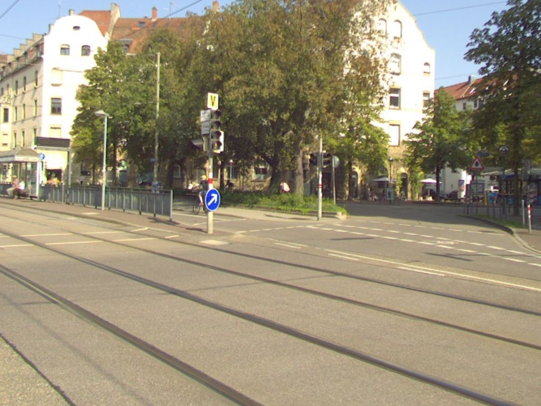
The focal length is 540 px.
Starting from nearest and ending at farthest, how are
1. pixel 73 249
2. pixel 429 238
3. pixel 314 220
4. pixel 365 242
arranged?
pixel 73 249 < pixel 365 242 < pixel 429 238 < pixel 314 220

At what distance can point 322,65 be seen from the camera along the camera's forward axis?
24008mm

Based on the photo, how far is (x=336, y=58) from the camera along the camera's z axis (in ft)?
80.4

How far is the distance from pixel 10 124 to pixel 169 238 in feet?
224

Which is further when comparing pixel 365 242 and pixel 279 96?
pixel 279 96

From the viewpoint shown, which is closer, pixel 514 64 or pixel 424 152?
pixel 514 64

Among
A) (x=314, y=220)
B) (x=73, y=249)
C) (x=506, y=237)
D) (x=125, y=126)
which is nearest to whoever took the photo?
(x=73, y=249)

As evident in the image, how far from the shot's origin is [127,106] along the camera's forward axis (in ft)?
126

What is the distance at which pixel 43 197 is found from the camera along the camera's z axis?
95.0 ft

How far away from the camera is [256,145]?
110ft

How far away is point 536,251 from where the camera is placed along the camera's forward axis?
13.5 metres

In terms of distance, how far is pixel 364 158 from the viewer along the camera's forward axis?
43.4m

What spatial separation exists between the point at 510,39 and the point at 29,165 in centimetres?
2758

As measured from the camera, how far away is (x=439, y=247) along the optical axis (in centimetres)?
1307

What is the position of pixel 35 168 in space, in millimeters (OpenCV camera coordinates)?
(-13115, -1871, 29562)

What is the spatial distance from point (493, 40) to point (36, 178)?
84.0ft

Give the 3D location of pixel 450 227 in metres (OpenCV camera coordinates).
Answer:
(6.60, 0.84, 20.23)

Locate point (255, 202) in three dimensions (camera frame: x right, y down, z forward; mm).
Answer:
(-796, -44, 28291)

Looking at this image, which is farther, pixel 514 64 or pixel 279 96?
pixel 514 64

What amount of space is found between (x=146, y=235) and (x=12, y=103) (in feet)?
221

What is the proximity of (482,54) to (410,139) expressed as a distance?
26846mm

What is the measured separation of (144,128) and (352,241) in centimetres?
2841

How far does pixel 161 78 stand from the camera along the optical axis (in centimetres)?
4080
